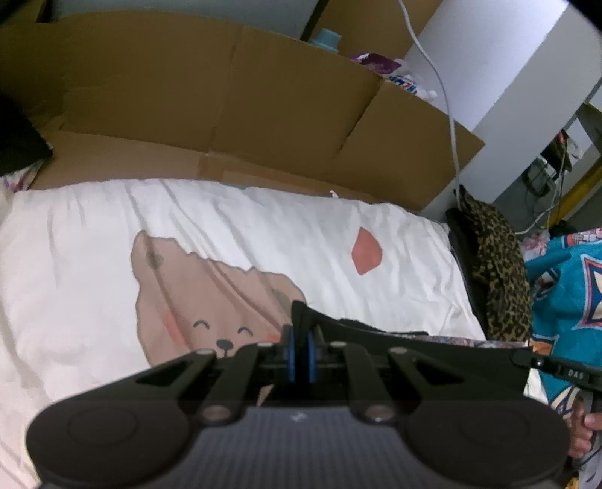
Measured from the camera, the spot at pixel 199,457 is 4.4 cm away.
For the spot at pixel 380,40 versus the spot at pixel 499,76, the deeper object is the spot at pixel 380,40.
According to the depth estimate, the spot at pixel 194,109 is 33.5 cm from the camera.
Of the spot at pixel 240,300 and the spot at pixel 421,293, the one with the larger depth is the spot at pixel 421,293.
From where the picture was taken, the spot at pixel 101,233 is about 23.4 cm away.
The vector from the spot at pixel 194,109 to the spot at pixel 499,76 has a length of 49.0 cm.
